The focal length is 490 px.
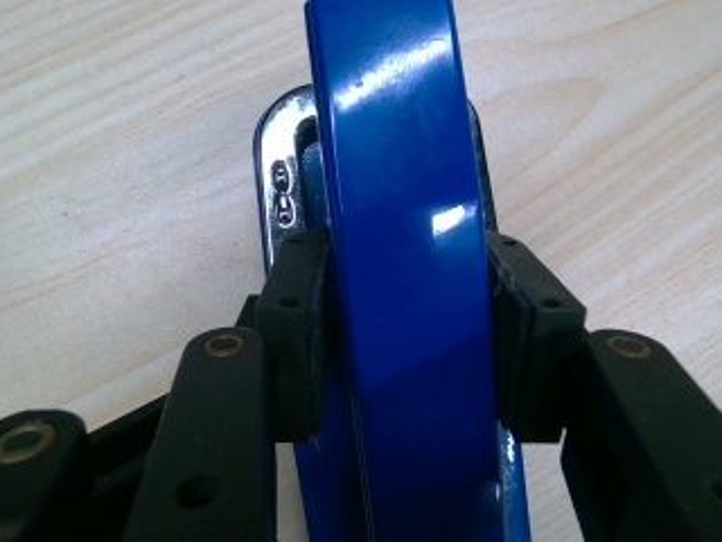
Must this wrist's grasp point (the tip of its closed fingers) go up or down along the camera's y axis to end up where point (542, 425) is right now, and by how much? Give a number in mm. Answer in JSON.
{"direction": "down", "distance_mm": 24}

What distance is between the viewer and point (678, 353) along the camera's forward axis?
12.7cm

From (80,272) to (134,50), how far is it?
6.3 centimetres

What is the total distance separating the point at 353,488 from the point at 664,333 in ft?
0.299

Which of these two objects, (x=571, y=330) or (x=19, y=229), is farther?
(x=19, y=229)

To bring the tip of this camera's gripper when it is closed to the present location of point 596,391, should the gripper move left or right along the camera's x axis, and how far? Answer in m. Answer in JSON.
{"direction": "right", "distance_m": 0.022}

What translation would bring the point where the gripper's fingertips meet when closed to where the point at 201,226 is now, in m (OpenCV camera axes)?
(-0.053, -0.014, 0.018)

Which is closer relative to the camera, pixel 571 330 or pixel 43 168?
pixel 571 330

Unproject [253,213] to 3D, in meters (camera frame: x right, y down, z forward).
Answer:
(-0.028, -0.015, 0.127)

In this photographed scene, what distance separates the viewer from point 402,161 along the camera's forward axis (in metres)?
0.082

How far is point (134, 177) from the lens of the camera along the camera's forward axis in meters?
0.131

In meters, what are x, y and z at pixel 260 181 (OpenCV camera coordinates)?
(-0.024, -0.022, 0.119)

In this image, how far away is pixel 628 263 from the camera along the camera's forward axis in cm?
13.0

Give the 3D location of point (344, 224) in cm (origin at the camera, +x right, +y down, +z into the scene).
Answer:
(-0.3, -0.8, 8.2)

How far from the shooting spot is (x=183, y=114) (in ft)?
0.438

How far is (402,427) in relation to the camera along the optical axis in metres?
0.086

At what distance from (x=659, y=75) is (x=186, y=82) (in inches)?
5.27

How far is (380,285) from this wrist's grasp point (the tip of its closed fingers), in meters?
0.029

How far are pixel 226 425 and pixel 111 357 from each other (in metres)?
0.080

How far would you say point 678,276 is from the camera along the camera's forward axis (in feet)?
0.428

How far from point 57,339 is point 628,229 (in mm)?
153

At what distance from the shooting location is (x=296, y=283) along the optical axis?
0.085m

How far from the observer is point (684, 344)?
0.128m

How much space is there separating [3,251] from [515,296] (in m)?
0.127
